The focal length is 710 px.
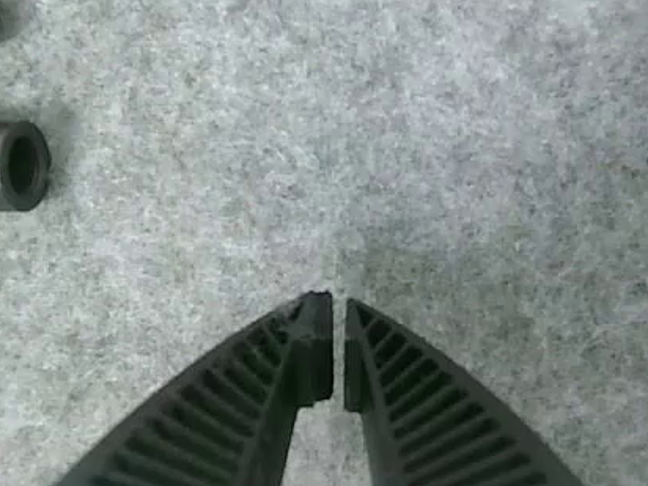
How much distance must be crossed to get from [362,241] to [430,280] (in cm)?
1.5

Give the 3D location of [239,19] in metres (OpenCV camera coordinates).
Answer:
(-0.017, -0.046, 0.146)

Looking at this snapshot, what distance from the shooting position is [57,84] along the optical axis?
15.1 cm

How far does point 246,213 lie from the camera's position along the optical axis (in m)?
0.14

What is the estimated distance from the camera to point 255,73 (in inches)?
5.69

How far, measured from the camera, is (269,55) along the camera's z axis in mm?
144

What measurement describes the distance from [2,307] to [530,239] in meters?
0.11

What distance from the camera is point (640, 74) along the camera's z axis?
13.3cm

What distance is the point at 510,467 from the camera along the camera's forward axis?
0.09 m

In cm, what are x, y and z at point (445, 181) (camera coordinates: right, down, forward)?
(2.4, -1.2, 13.8)

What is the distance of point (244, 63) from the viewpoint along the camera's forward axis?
0.14 metres

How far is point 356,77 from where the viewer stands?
0.14 meters

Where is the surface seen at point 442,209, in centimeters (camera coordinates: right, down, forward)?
(2.3, -0.6, 13.7)

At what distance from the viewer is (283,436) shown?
106 millimetres

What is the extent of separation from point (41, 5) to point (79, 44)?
0.48 inches

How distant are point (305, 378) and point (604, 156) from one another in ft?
0.23

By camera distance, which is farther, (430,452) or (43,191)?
(43,191)

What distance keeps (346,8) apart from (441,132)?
32 millimetres

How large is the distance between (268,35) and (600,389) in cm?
9.5

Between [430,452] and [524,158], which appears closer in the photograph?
[430,452]
